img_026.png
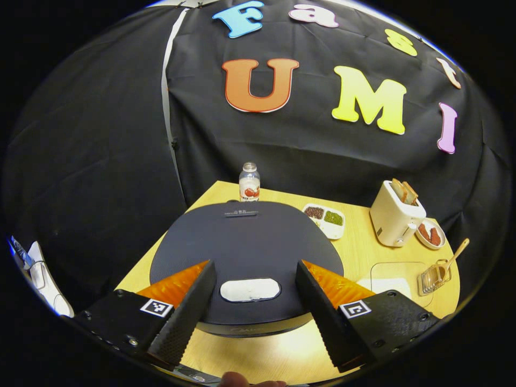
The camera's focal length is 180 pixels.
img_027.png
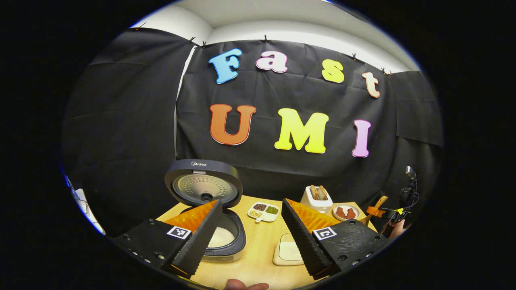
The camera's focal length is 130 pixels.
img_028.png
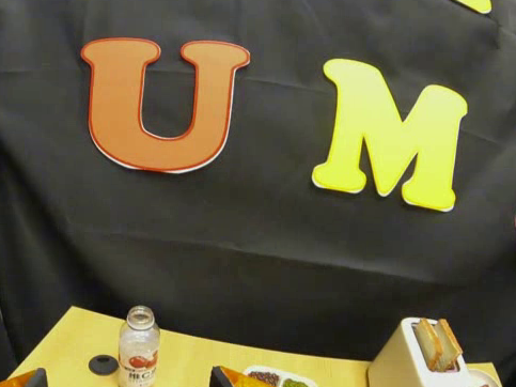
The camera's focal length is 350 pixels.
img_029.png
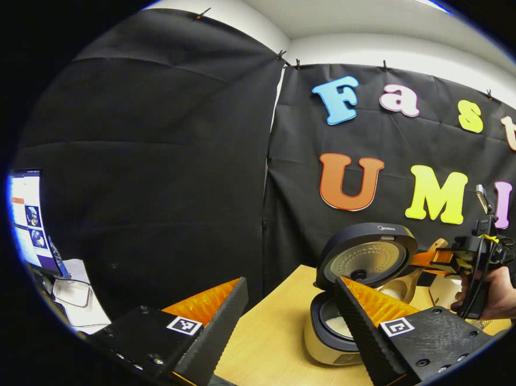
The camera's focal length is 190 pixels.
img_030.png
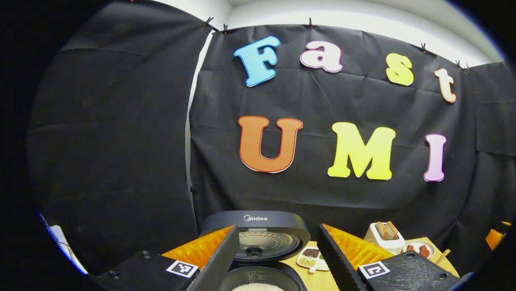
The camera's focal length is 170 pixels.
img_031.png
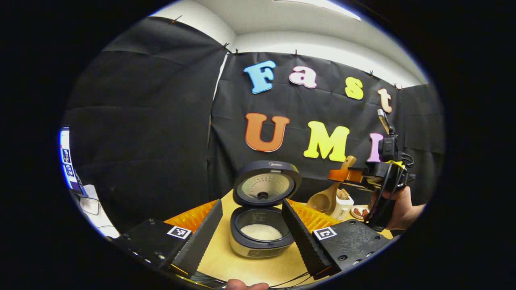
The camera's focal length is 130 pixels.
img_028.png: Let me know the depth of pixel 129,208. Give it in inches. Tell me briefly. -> The z-distance from the camera to pixel 129,208 is 24.6 in.
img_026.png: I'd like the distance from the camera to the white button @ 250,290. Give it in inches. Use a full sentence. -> The z-distance from the camera to the white button @ 250,290 is 4.9 in.
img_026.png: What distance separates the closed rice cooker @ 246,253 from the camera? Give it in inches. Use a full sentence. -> The closed rice cooker @ 246,253 appears at a camera distance of 6.7 in.
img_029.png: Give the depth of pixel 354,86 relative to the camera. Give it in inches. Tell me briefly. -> Pixel 354,86 sits 30.5 in from the camera.
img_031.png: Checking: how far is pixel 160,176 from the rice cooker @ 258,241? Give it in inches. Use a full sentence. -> The rice cooker @ 258,241 lies at a distance from pixel 160,176 of about 27.5 in.
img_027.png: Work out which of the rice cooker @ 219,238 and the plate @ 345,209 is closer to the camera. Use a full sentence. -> In the comparison between the rice cooker @ 219,238 and the plate @ 345,209, the closer to the camera is the rice cooker.
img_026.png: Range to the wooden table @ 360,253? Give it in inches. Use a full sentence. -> From the lens, the wooden table @ 360,253 is about 15.2 in away.
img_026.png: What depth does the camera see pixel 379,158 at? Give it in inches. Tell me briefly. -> The distance from the camera to pixel 379,158 is 22.0 in.
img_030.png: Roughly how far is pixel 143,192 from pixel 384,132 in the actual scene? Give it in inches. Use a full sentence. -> The actual distance between pixel 143,192 and pixel 384,132 is close to 46.7 in.
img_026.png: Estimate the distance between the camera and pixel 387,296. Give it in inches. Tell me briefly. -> Pixel 387,296 appears at a camera distance of 2.3 in.
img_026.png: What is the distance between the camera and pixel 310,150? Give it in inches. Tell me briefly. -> Pixel 310,150 appears at a camera distance of 24.8 in.
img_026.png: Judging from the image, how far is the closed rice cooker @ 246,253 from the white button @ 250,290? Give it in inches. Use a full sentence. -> Between the closed rice cooker @ 246,253 and the white button @ 250,290, the distance is 2.0 in.
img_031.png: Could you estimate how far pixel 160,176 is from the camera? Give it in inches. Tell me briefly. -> Measured from the camera, pixel 160,176 is 23.5 in away.
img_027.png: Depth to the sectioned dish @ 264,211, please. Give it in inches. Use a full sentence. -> The sectioned dish @ 264,211 lies at roughly 22.7 in from the camera.
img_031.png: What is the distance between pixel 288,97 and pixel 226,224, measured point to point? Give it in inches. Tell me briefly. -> The Euclidean distance from pixel 288,97 to pixel 226,224 measures 38.7 in.
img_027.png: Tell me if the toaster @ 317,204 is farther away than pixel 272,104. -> No
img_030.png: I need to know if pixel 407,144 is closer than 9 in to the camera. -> No
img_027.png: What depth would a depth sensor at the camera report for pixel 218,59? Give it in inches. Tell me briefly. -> Pixel 218,59 has a depth from the camera of 29.2 in.
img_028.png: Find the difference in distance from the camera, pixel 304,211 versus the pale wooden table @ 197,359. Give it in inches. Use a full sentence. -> The additional distance from the camera to pixel 304,211, beyond the pale wooden table @ 197,359, is 4.6 in.
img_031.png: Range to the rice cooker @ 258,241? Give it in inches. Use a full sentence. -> Measured from the camera, the rice cooker @ 258,241 is 9.7 in away.
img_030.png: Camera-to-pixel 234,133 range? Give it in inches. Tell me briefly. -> In camera coordinates, pixel 234,133 has a depth of 33.8 in.
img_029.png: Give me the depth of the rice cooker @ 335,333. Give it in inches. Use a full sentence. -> The estimated depth of the rice cooker @ 335,333 from the camera is 8.6 in.
